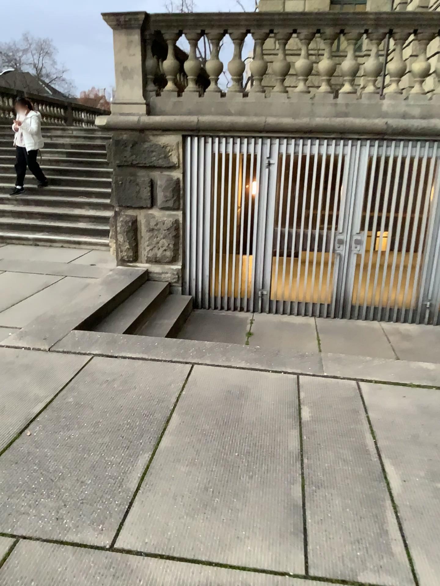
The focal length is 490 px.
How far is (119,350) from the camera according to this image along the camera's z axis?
12.0 ft

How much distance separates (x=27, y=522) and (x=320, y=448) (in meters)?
1.43

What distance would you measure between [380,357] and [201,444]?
70.9 inches

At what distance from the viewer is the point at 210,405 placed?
9.68 feet

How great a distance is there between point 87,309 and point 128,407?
1890mm

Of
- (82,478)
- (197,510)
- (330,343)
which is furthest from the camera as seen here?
(330,343)

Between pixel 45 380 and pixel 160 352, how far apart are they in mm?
854

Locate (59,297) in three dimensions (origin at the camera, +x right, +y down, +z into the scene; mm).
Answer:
(-1571, 109, 4797)

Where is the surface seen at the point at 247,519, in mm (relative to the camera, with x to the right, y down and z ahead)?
(119, 976, 2037)

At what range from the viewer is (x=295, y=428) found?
2.73m

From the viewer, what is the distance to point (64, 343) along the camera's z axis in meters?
3.75

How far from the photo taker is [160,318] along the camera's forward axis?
4.85 metres

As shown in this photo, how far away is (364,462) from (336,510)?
404 millimetres

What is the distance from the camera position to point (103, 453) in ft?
7.96

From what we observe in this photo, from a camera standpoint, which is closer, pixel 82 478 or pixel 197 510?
pixel 197 510

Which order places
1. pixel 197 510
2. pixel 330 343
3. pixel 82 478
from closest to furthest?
pixel 197 510 < pixel 82 478 < pixel 330 343

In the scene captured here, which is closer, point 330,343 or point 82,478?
point 82,478

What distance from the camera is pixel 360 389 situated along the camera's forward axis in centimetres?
319

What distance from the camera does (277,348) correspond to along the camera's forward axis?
12.6 ft

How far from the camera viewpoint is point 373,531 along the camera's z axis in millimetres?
1998

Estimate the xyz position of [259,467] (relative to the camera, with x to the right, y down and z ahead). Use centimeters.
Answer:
(20, 88, 238)

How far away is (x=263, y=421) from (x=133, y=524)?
103 cm
